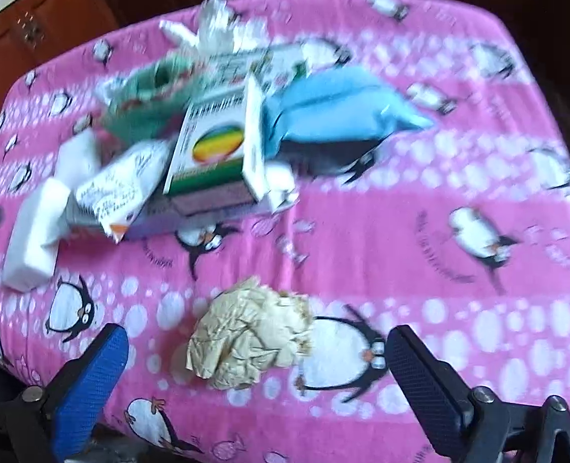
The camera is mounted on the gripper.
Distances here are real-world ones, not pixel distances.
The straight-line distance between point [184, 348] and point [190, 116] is 15.4 centimeters.
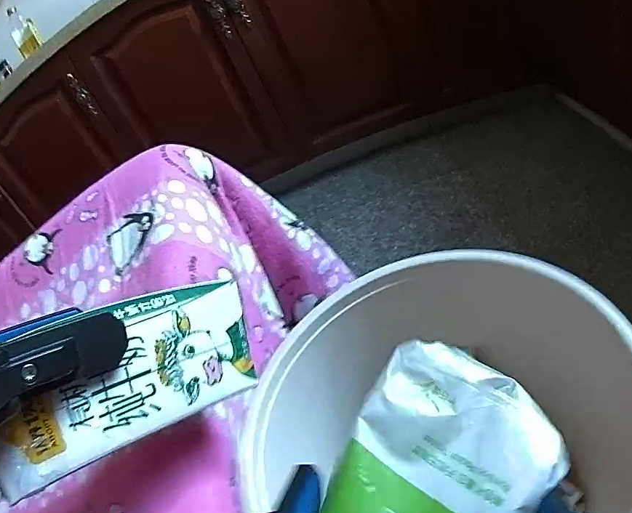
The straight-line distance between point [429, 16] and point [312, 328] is 108.4 centimeters.
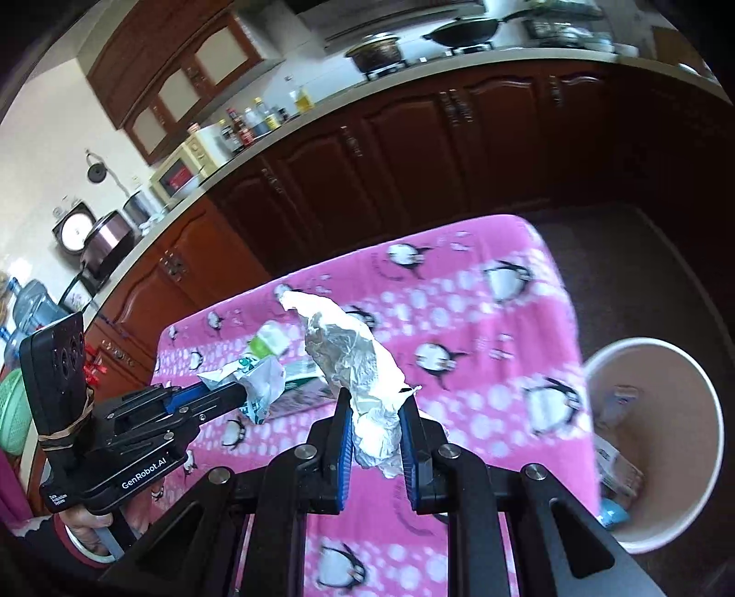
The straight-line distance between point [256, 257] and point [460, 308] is 142.0 centimeters.
